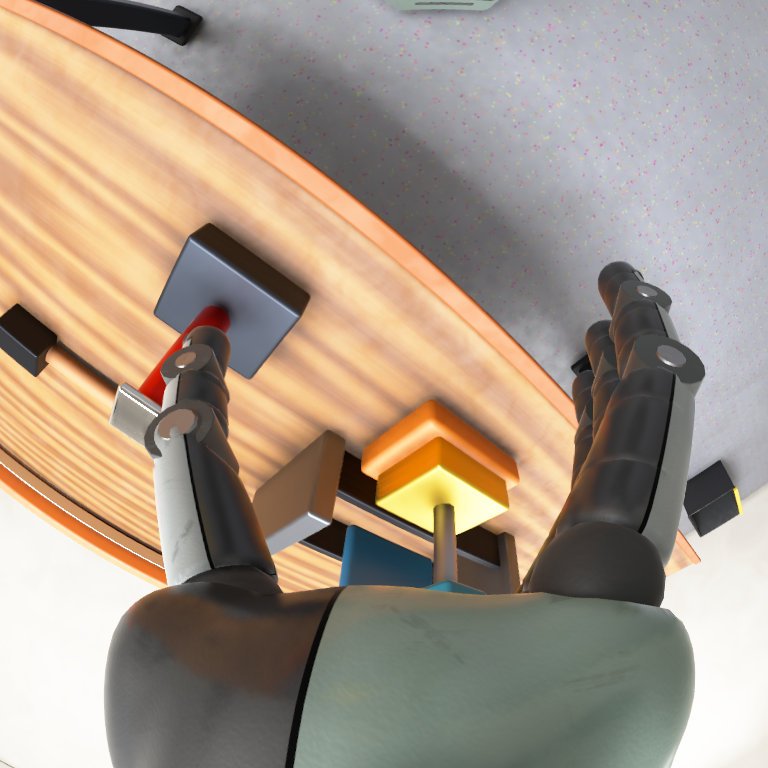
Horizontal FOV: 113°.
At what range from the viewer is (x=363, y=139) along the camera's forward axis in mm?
948

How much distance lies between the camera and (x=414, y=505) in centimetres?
40.8

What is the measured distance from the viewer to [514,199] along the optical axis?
1023 mm

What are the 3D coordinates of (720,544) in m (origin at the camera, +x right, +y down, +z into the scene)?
(2.545, 1.214, 1.981)

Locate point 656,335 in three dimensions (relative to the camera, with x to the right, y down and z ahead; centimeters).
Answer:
(6.1, -1.1, 7.2)

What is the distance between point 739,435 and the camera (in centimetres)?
156.9

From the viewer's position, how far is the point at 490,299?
1245 mm

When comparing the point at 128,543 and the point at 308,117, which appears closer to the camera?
the point at 128,543

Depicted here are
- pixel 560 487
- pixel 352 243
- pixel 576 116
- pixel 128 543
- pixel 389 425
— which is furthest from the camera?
pixel 576 116

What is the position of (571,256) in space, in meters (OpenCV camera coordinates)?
(0.608, -0.413, 1.115)

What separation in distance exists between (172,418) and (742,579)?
3.363 metres

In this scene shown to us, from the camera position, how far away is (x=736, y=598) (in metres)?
1.636

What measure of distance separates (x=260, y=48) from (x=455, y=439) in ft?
3.759

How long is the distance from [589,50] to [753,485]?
2985 mm

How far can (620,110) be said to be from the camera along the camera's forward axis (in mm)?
790

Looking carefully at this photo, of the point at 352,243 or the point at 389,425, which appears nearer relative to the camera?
the point at 352,243

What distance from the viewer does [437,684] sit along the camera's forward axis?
2.5 cm

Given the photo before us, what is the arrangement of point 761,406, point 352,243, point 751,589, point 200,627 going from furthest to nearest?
point 751,589 > point 761,406 > point 352,243 > point 200,627

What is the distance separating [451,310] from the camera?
1.137 ft

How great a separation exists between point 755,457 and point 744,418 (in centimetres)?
56.6

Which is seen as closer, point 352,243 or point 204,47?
point 352,243

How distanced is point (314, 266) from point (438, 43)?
0.932 meters

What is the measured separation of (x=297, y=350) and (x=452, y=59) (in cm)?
96.2
